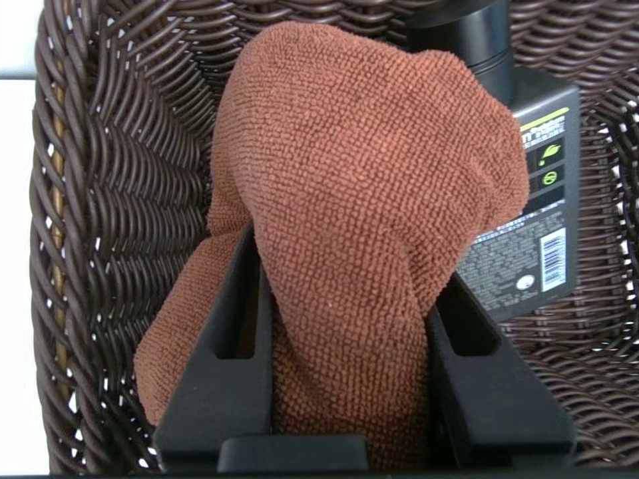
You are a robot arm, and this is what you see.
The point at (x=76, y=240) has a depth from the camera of 4.9 inches.
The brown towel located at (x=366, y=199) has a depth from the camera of 2.9 inches.
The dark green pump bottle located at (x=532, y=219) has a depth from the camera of 6.6 inches.
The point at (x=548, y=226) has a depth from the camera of 6.8 inches.
